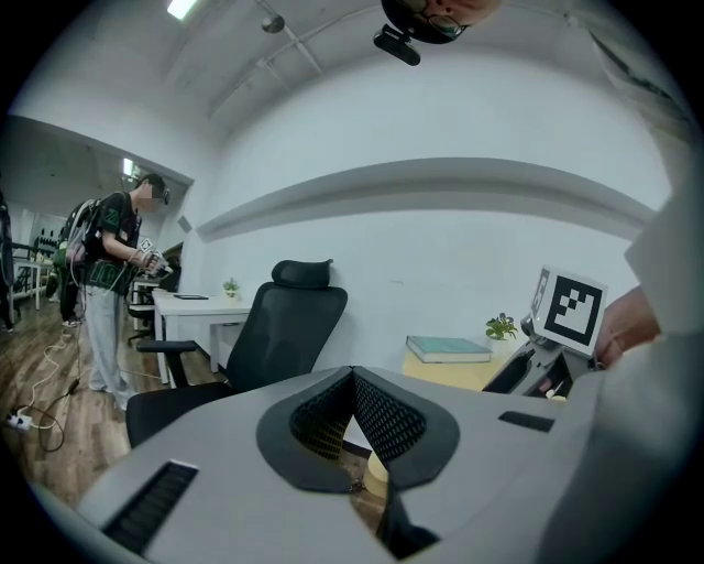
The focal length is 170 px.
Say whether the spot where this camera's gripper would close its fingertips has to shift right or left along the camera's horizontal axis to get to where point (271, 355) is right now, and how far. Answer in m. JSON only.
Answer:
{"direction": "left", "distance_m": 0.348}

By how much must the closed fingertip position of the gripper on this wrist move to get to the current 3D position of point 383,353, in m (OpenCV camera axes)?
(0.133, 0.267, 0.610)

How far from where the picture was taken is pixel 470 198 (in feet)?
2.009

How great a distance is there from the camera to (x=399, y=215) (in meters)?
0.741

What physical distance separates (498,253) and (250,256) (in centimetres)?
154.8

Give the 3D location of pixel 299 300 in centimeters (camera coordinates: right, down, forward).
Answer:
(-24.2, 7.9, 74.0)

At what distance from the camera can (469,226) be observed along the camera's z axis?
24.10 inches

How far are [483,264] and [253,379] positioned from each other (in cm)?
107.6

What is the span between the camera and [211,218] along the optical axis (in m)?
1.311

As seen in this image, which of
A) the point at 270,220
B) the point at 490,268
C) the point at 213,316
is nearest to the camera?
the point at 490,268

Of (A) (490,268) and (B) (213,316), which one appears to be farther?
(B) (213,316)

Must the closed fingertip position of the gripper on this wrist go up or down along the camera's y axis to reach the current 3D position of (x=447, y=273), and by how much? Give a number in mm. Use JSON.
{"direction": "up", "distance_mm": 93}

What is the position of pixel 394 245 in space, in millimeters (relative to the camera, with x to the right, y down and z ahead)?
(193, -175, 743)

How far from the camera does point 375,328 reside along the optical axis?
29.32 inches

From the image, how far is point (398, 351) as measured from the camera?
0.693 m

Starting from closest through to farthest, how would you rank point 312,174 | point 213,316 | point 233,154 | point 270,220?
point 213,316 < point 312,174 < point 270,220 < point 233,154

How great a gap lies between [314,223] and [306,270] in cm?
33.3

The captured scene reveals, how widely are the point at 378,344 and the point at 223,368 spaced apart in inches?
57.59

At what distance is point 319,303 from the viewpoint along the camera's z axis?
2.294 feet

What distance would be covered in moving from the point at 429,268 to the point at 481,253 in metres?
0.231

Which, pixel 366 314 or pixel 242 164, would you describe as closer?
pixel 366 314

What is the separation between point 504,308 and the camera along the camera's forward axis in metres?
0.532

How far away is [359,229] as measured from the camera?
0.821 m

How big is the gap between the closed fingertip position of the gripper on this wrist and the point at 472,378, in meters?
0.413

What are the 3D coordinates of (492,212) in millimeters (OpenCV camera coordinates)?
(614, -313, 571)

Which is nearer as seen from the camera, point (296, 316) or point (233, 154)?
point (296, 316)

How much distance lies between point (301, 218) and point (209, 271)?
4.592ft
